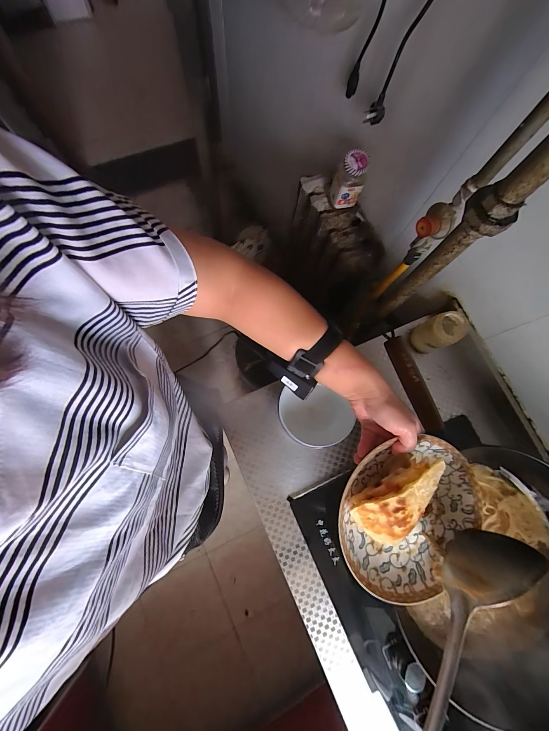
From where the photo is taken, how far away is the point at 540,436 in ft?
1.774

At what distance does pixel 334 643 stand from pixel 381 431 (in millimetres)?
418

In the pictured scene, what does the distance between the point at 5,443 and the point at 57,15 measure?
7.871 ft

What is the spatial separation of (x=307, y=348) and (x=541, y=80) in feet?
1.425

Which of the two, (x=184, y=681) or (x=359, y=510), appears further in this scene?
(x=184, y=681)

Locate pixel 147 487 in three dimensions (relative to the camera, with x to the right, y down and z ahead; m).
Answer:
(-0.118, 0.113, 0.266)

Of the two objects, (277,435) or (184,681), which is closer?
(277,435)

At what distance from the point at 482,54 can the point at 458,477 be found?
56.3cm

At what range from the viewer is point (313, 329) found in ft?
1.075

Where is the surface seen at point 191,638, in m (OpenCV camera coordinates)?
(-0.332, 1.098, 1.152)

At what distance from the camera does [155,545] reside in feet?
1.068

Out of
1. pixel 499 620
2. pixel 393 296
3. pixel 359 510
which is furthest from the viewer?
pixel 393 296

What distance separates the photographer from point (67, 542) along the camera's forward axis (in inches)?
7.81

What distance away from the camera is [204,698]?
105.7 centimetres

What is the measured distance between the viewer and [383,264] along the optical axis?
0.725 meters

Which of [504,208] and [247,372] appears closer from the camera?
[504,208]

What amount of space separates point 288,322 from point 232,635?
1421mm

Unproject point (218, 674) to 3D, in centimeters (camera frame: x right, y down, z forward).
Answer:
(-21.4, 118.4, 109.8)

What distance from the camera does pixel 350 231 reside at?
0.730 metres

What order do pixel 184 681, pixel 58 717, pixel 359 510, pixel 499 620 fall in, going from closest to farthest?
1. pixel 359 510
2. pixel 499 620
3. pixel 58 717
4. pixel 184 681

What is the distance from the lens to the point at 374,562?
35.7cm

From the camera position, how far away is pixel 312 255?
0.879 metres

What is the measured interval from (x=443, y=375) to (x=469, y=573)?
1.273 ft
